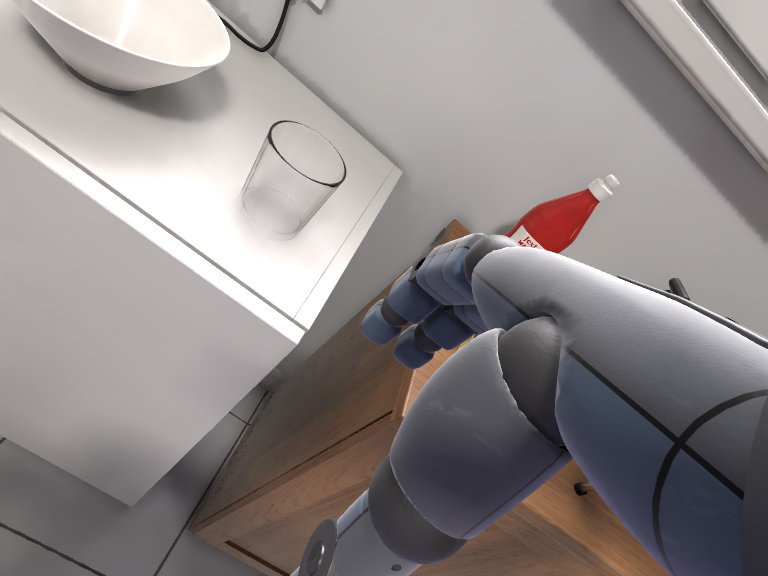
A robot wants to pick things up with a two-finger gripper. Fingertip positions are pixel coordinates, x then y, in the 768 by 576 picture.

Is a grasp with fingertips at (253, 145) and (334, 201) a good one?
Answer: Yes

